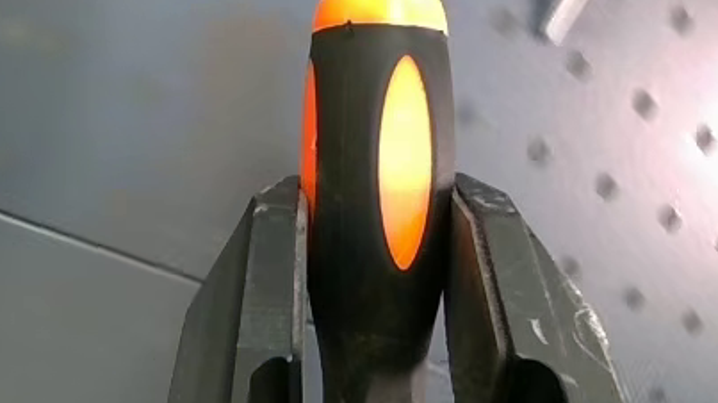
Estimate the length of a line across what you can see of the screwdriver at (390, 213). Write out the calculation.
Physical size ≈ 2.3 cm
Edge pixels: (309, 213), (448, 213)
Apparent size = 448 - 309 = 139 px
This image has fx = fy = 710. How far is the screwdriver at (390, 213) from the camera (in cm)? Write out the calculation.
Depth = focal length × physical size / apparent size = 710 × 2.3 / 139 = 11.7 cm
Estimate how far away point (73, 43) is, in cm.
14.8
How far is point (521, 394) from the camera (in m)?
0.08
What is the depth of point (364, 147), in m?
0.11
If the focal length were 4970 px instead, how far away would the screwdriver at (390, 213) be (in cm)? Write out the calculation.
Depth = focal length × physical size / apparent size = 4970 × 2.3 / 139 = 82.2 cm
